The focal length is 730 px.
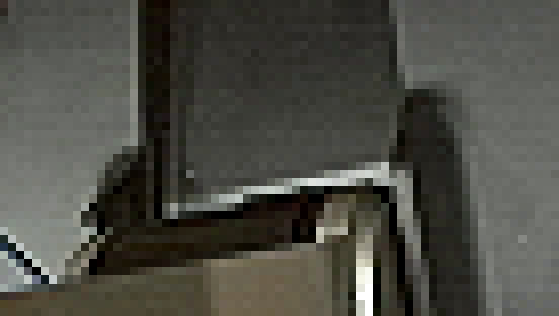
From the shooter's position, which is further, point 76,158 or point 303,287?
point 76,158

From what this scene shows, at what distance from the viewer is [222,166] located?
0.518m

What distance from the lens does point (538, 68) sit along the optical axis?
397 mm

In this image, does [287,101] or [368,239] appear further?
[287,101]

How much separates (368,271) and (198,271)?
102 millimetres

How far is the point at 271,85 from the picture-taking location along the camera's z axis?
0.514m

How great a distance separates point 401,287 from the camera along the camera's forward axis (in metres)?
0.368

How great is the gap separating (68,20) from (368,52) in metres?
0.230

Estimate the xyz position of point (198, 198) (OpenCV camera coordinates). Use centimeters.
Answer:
(-5.3, 2.7, 52.1)

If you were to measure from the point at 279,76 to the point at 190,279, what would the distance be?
26.9 cm

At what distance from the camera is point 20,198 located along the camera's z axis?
22.12 inches

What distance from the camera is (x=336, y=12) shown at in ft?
1.649

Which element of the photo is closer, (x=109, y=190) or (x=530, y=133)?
(x=530, y=133)

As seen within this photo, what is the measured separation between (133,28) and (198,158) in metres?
0.104

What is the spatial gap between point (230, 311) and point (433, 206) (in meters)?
0.153

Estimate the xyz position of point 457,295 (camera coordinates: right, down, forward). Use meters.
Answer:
(0.093, 0.073, 0.380)

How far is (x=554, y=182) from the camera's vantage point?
38.0cm

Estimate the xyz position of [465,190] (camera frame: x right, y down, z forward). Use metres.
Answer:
(0.103, 0.018, 0.397)

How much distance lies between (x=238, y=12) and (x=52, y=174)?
17.2 cm

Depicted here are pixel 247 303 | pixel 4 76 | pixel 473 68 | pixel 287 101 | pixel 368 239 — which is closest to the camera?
pixel 247 303

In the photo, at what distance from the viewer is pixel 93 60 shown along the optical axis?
0.552 metres

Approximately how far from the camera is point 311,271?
1.068 ft

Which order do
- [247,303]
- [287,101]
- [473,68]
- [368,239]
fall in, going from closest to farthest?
1. [247,303]
2. [368,239]
3. [473,68]
4. [287,101]
